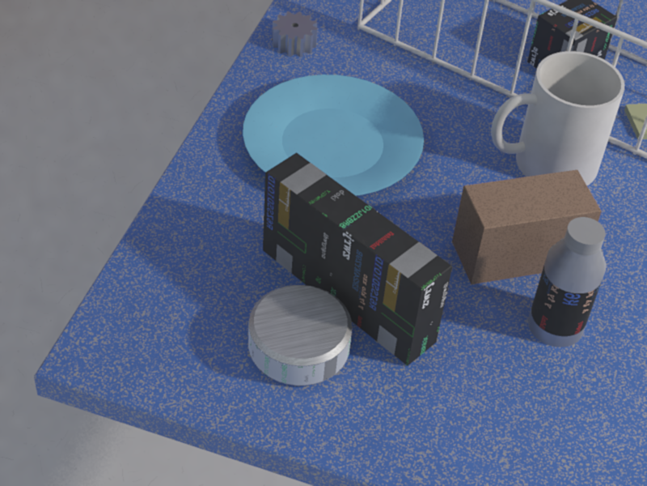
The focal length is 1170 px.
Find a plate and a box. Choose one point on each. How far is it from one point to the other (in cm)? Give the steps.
Plate: at (336, 130), depth ≈ 116.7 cm
Box: at (518, 223), depth ≈ 99.7 cm
Difference across the image ≈ 18.0 cm
Depth difference = 116.7 - 99.7 = 17.0 cm
Distance = sqrt(difference across the image^2 + depth difference^2) = sqrt(18.0^2 + 17.0^2) = 24.8 cm
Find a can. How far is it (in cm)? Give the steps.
Pixel: (299, 334)
Opposite edges: (248, 335), (350, 335)
Apparent span = 350 - 248 = 102 px
Actual span ≈ 8.3 cm
Depth = focal length * actual span / apparent span = 1170 * 8.3 / 102 = 95.2 cm
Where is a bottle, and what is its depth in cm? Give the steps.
Pixel: (568, 284)
Opposite edges: (542, 273), (597, 290)
Apparent span = sqrt((597 - 542)^2 + (290 - 273)^2) = 58 px
Actual span ≈ 4.7 cm
Depth = focal length * actual span / apparent span = 1170 * 4.7 / 58 = 94.8 cm
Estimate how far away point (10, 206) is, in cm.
206.2
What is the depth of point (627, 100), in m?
1.233
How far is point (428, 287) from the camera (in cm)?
91.2
